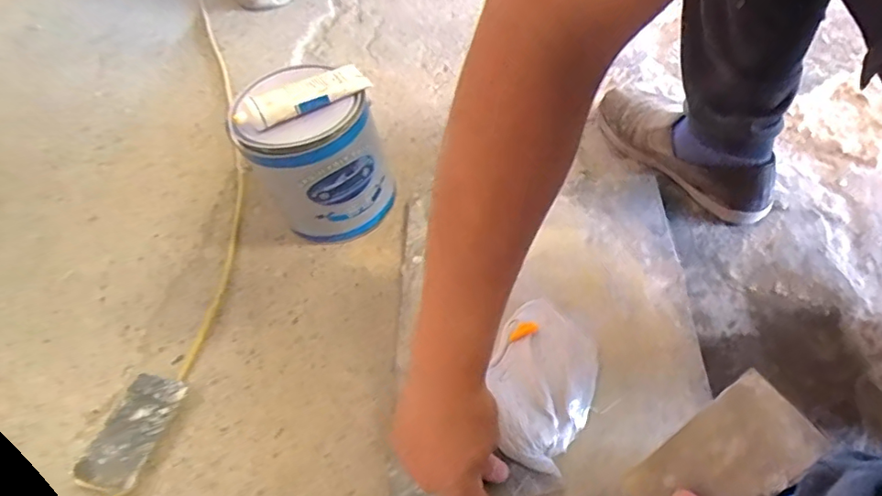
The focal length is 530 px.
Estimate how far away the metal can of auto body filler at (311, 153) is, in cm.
64.8
